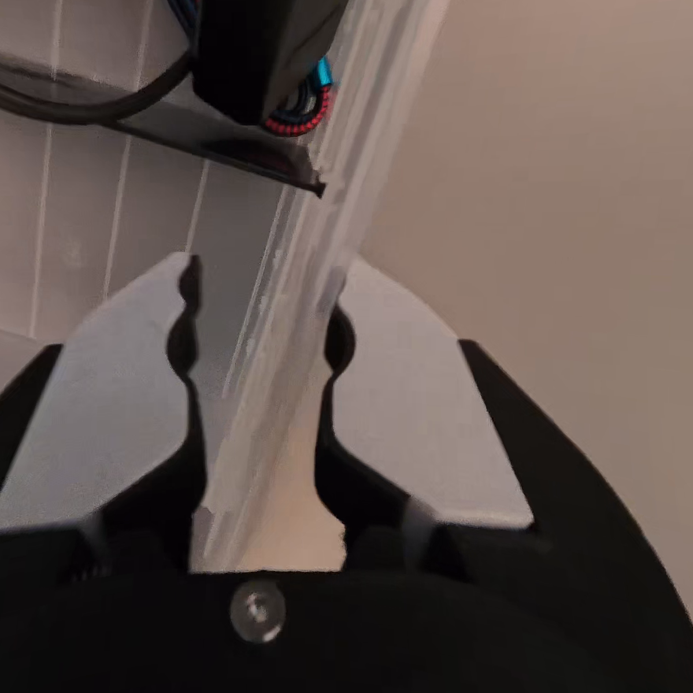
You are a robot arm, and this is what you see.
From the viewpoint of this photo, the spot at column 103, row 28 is 0.152m away.
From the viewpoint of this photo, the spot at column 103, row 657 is 0.048m away.
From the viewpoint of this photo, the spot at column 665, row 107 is 0.180m away.
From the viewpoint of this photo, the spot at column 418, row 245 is 0.203m away.
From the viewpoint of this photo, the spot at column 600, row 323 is 0.224m away.
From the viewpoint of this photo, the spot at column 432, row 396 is 0.087m away.
